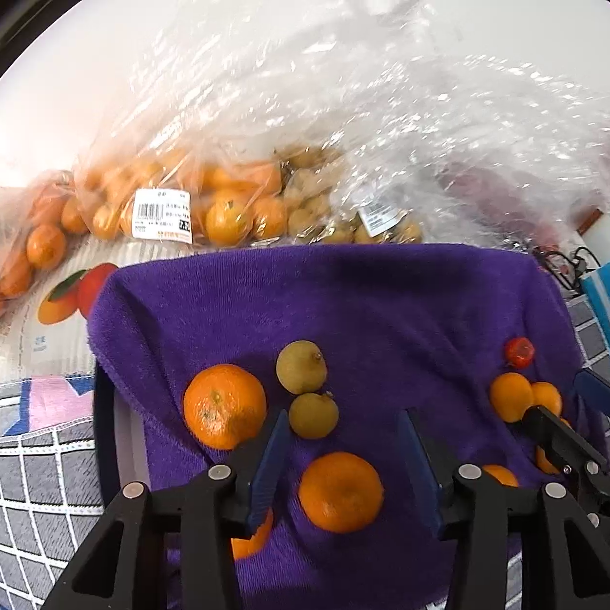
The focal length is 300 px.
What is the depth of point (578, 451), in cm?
9.9
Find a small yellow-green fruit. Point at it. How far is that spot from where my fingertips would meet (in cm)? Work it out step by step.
Where the fingertips would meet: pixel (342, 416), depth: about 13.1 cm
Small yellow-green fruit: pixel (314, 416), depth: about 14.3 cm
Forward = object depth - fingertip depth = 14.3 - 13.1 = 1.2 cm
Right of the fingertips: about -1.4 cm
Down from the fingertips: about 0.4 cm
Total distance = sqrt(forward^2 + right^2 + down^2) = sqrt(1.2^2 + (-1.4)^2 + 0.4^2) = 1.9 cm
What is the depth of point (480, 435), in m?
0.176
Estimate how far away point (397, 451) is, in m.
0.161
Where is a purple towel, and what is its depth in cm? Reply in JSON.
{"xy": [398, 303], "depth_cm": 19.8}
